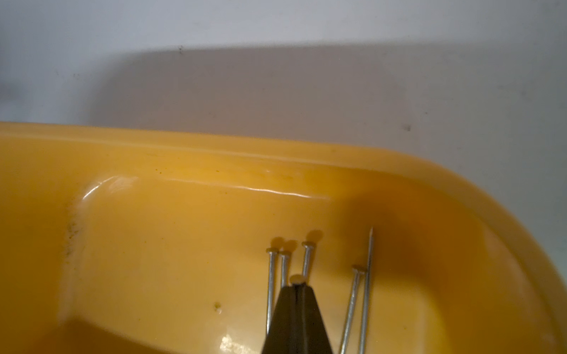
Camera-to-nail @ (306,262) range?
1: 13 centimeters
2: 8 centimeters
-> 1
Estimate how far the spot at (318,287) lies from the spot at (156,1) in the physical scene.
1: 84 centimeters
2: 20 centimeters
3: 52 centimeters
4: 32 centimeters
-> 2
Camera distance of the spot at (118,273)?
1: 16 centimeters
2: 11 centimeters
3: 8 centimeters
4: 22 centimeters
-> 1
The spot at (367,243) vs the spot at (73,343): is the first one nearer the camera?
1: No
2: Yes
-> 2
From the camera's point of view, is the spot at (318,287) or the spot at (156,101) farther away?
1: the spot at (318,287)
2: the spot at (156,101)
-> 2
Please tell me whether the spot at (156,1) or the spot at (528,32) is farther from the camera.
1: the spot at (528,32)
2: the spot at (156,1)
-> 2
